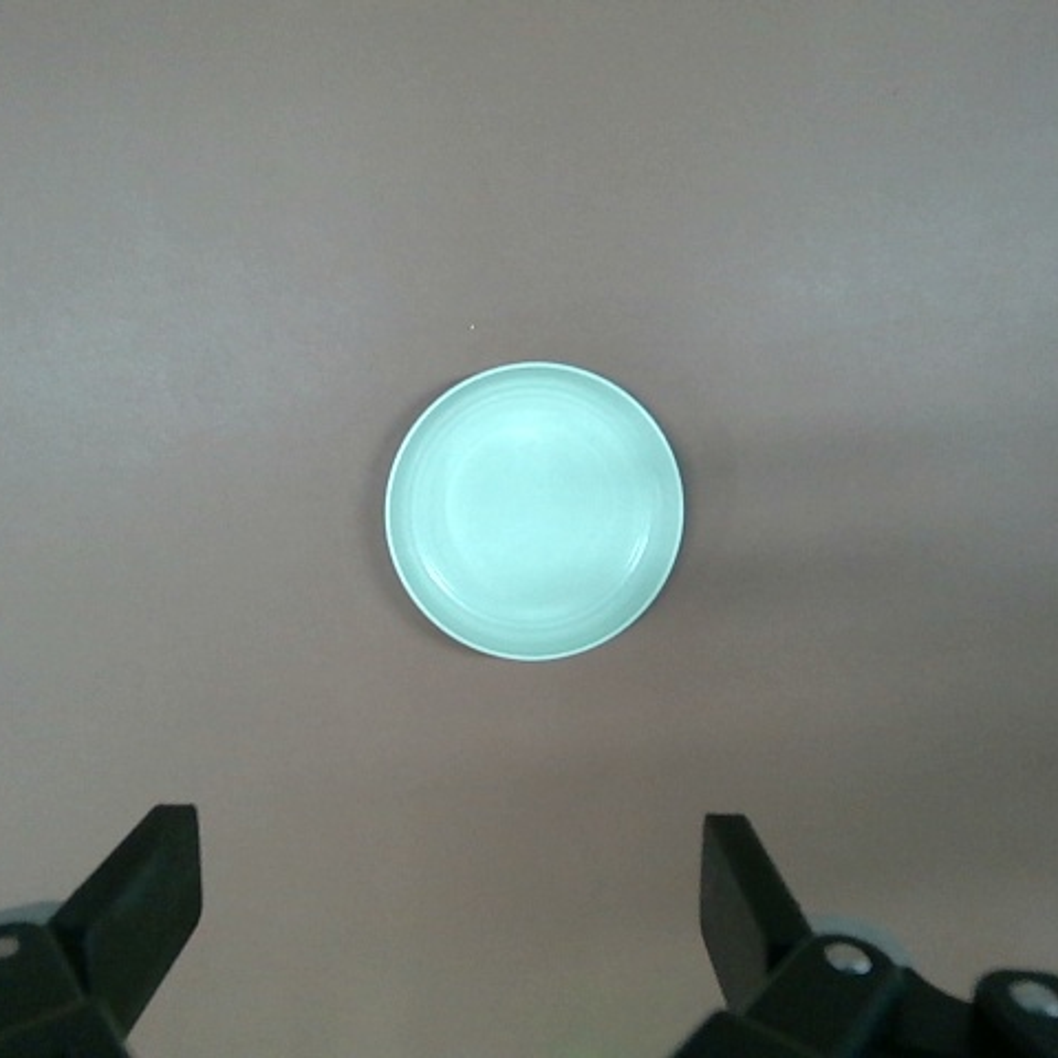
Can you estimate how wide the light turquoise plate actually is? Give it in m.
0.182 m.
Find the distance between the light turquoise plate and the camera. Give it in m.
0.534 m.
